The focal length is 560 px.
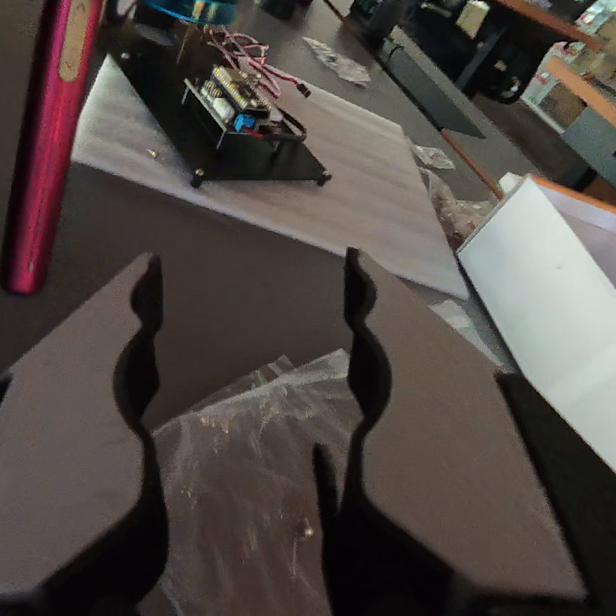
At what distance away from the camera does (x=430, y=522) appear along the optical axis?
7.0cm

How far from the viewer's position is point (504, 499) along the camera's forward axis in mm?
74

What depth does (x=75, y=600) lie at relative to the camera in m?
0.062

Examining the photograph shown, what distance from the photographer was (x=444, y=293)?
1.470 feet

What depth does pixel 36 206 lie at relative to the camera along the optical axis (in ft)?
0.642

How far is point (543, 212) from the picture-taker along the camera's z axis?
1.383ft

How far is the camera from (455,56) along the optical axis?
236.8cm

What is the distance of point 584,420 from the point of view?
0.367 m

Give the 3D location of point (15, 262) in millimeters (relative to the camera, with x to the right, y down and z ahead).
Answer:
(-114, -17, 205)

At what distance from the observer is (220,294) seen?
0.321 m
